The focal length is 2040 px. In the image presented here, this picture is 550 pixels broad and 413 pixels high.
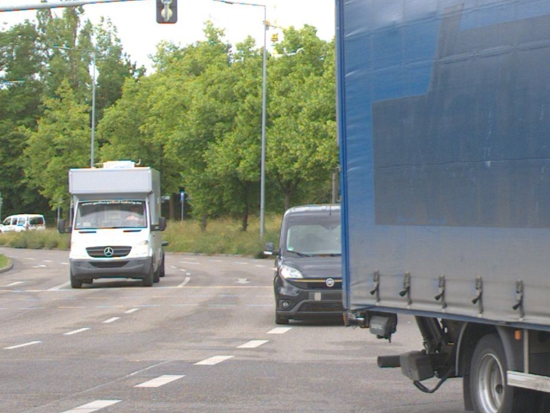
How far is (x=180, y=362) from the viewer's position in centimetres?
2435

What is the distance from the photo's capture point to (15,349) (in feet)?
88.9

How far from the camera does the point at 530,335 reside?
1512cm

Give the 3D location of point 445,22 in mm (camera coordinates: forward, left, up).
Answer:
(15631, -1307, 1401)

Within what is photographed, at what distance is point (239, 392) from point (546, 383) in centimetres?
606

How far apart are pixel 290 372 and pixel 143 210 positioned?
28.7 meters

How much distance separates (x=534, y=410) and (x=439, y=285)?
4.12ft

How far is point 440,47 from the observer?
15.7 metres

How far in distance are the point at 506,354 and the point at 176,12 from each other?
91.1ft

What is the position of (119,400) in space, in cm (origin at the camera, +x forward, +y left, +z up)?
(1909, 145, -180)

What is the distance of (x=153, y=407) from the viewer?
1842 centimetres

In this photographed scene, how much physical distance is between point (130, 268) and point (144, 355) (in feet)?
76.6

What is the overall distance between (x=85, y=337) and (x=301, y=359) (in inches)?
241

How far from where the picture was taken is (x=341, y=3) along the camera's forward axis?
17.7 metres

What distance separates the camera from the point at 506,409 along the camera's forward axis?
1521cm

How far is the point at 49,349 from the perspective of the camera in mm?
26667

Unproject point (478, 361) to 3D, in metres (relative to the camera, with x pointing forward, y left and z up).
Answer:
(15.79, -1.58, -1.20)

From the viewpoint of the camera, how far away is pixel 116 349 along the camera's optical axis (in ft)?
87.7
